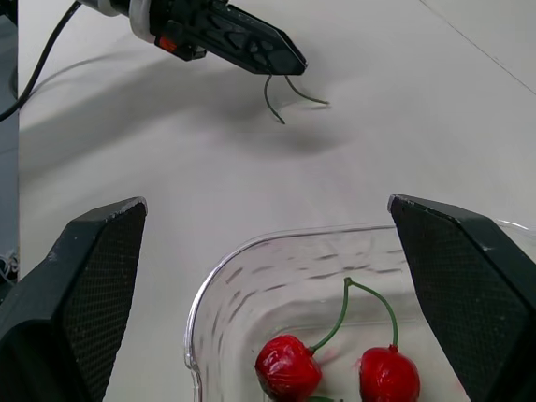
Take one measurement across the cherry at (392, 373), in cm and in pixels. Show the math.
Physical span ≈ 2.5 cm
Edge pixels: (359, 373), (417, 373)
Span in pixels = 417 - 359 = 58 px
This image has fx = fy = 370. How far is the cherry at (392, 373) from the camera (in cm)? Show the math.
Depth = focal length * physical span / span in pixels = 370 * 2.5 / 58 = 15.9 cm
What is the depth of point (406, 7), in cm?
32.9
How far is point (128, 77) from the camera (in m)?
0.335
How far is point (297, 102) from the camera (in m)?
0.287
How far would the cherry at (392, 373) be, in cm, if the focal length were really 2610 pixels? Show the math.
Depth = focal length * physical span / span in pixels = 2610 * 2.5 / 58 = 112.5 cm
